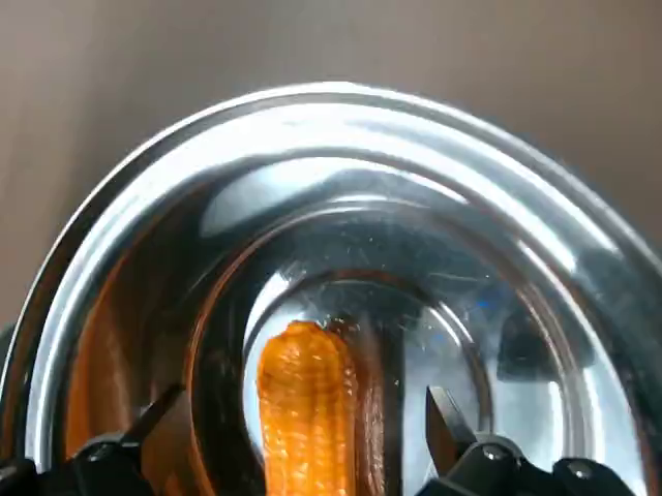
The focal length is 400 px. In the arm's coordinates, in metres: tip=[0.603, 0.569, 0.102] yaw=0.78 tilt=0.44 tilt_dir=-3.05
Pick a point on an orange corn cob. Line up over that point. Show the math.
Orange corn cob: at (307, 398)
Going straight down, the gripper lands at: (322, 384)
Error right in the picture ≈ -0.006 m
Error up in the picture ≈ -0.005 m
Picture right, in the arm's axes = (cos(yaw), sin(yaw)) = (cos(0.78), sin(0.78)) = (0.711, 0.703)
Picture up, in the arm's axes = (-sin(yaw), cos(yaw)) = (-0.703, 0.711)
Move = error right × picture right + error up × picture up = -0.006 × (0.711, 0.703) + (-0.005) × (-0.703, 0.711) = (-0.001, -0.008) m
Goal = tip + move = (0.603, 0.569) + (-0.001, -0.008) = (0.602, 0.561) m
Length of the move = √((-0.001)² + (-0.008)²) = 0.008 m
Lined up before moving (within 0.02 m)? 0.008 < 0.02, so yes
